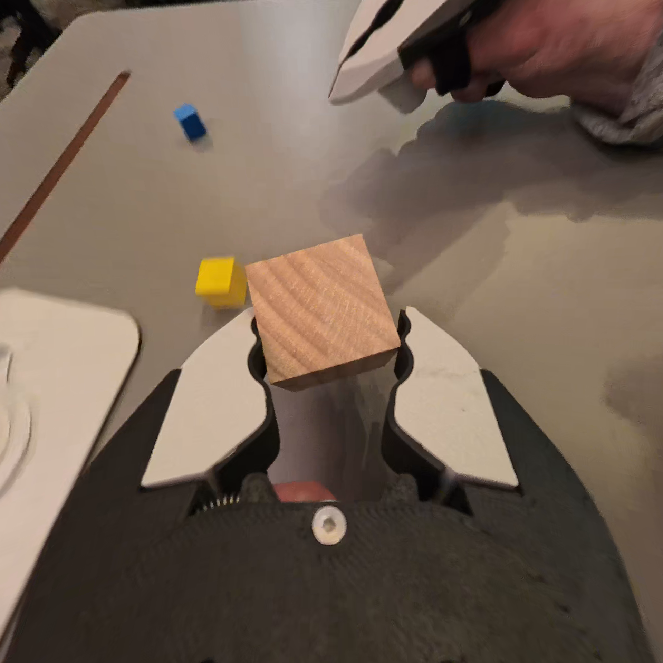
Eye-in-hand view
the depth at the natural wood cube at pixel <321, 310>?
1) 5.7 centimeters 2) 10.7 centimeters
2
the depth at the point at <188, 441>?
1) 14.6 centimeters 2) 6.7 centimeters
2
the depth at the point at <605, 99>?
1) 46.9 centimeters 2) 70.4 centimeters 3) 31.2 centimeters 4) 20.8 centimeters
4
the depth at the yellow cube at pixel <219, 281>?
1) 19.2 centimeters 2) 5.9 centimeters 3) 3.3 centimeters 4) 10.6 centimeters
1
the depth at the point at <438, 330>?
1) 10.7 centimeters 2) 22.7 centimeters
1
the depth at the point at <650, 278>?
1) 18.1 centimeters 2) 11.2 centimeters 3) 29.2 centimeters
1
